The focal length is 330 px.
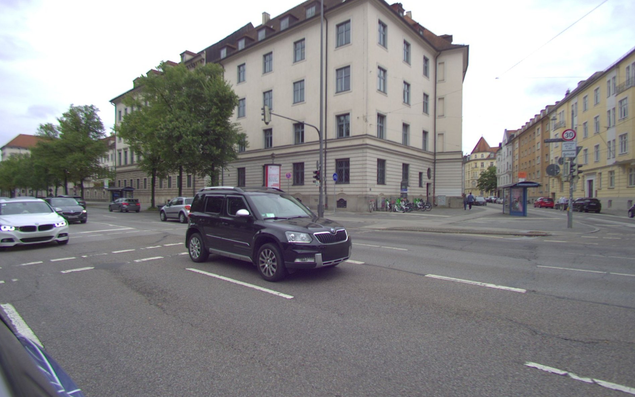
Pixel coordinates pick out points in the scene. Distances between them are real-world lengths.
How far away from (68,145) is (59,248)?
50.3m

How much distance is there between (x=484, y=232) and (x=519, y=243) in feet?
11.4

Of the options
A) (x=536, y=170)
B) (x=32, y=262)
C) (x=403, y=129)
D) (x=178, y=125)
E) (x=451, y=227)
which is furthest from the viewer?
(x=536, y=170)

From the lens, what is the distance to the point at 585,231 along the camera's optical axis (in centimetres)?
1468

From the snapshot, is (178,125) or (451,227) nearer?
(451,227)

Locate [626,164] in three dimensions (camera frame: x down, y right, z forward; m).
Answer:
(-3.76, 35.57, 39.14)

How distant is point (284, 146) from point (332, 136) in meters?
6.50

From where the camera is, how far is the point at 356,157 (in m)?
29.3

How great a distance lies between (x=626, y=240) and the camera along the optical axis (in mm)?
11632

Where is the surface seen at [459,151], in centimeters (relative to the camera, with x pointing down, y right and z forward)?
(-533, 1638, 3885)

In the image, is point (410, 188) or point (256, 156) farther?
point (256, 156)

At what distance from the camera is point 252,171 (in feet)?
127

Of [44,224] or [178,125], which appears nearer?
[44,224]

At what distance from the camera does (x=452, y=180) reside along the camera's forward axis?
129 ft

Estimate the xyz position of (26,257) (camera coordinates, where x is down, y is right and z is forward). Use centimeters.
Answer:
(146, -737, 833)

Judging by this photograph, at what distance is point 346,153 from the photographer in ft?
98.7

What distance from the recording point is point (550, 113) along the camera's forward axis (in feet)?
209

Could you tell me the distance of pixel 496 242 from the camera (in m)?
11.3

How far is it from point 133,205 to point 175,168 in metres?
5.35

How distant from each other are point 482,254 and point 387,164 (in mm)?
23386

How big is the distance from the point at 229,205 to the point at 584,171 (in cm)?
5976

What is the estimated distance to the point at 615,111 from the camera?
41961mm

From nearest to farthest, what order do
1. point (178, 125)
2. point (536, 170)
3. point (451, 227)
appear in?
point (451, 227) → point (178, 125) → point (536, 170)
